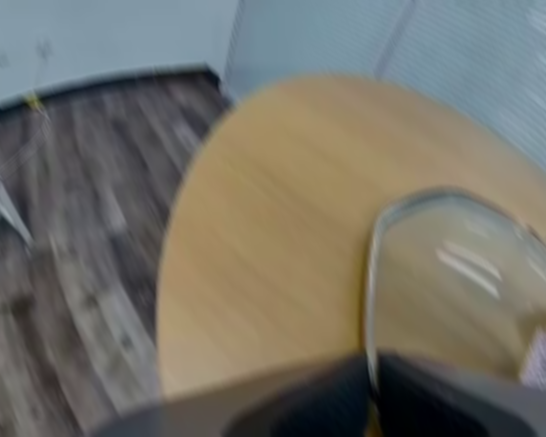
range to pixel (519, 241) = 18.8 centimetres
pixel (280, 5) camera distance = 115.6 centimetres
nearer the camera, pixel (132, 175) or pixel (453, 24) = Pixel (453, 24)
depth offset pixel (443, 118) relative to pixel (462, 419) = 39.4 centimetres
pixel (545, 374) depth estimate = 6.2 centimetres
